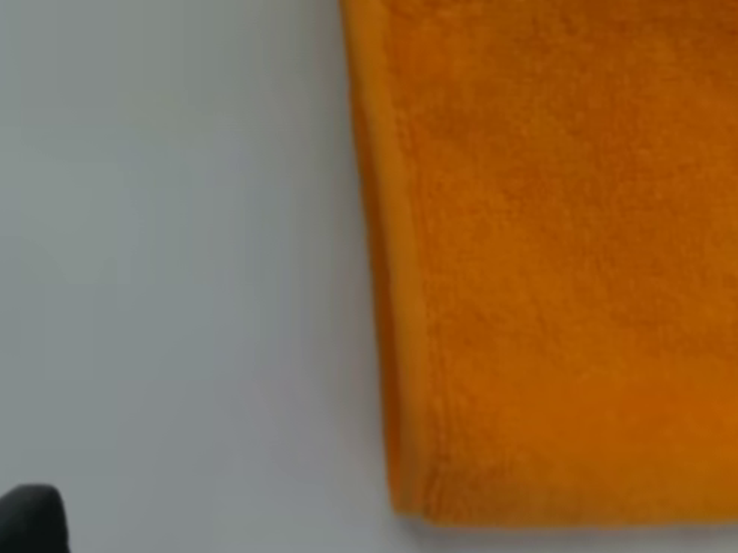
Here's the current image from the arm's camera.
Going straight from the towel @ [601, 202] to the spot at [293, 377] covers 7 centimeters.
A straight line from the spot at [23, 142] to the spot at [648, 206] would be 12 centimeters long.
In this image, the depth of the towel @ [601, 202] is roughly 18 centimeters.
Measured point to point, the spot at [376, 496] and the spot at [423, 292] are 5 centimeters apart.
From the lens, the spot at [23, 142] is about 17 centimeters away.
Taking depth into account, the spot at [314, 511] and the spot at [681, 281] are 9 centimeters apart.
